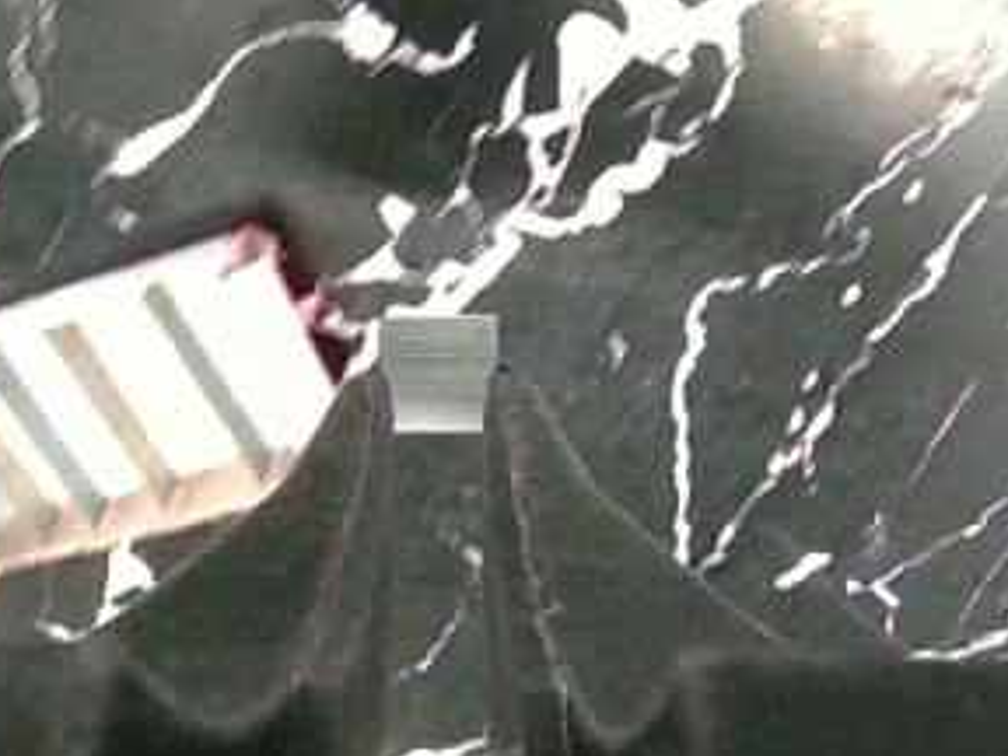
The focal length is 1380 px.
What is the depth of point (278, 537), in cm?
9.9
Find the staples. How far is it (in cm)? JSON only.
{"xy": [439, 355], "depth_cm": 14.8}
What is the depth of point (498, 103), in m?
0.172
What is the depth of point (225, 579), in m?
0.091
